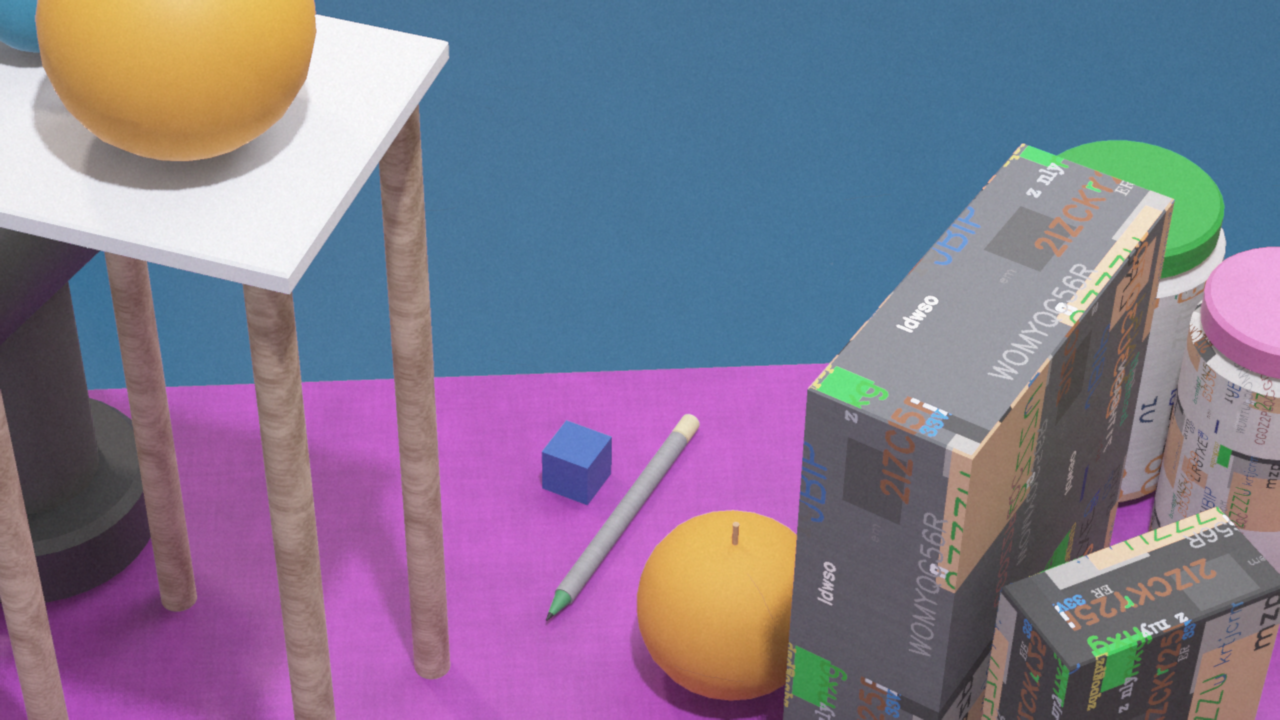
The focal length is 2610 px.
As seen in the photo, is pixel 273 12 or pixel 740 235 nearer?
pixel 273 12

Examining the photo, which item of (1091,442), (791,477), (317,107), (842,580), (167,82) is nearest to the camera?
(167,82)

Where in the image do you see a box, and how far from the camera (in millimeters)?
[970, 440], 821 millimeters

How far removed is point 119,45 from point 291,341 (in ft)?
0.343

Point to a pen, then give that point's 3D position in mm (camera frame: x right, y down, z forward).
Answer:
(623, 514), at (-7, 64, 1088)

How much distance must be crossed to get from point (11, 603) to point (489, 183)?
1.429 metres

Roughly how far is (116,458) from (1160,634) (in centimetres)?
45.0

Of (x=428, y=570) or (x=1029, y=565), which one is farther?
(x=428, y=570)

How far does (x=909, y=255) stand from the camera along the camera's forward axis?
88.63 inches

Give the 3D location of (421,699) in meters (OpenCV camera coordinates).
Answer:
(-0.086, 0.133, 1.023)

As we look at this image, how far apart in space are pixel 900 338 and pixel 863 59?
5.376 feet

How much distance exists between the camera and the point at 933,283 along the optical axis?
87.8cm

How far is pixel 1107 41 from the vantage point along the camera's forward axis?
2493 mm

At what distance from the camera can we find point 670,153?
235.5 cm

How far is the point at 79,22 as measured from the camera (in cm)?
74.8

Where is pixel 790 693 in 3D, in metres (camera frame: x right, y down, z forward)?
(0.054, 0.119, 0.936)

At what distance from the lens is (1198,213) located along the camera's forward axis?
1.032m

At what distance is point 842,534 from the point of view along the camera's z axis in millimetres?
870

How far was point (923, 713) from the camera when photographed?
0.901 metres
